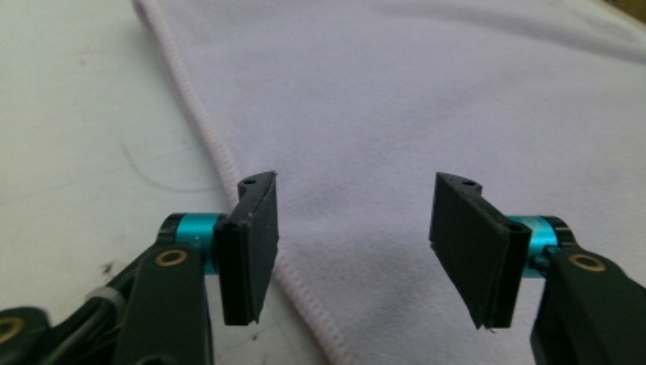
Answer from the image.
- Give me the direct distance from the towel at (425, 98) to the spot at pixel (163, 143).
- ~14.4 cm
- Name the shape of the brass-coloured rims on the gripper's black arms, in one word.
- Round
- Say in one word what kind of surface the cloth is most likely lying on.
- Table
- how far apart the spot at pixel (104, 259) and the spot at pixel (511, 73)
- 26.1 cm
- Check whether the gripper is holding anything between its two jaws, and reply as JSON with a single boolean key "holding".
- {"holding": false}
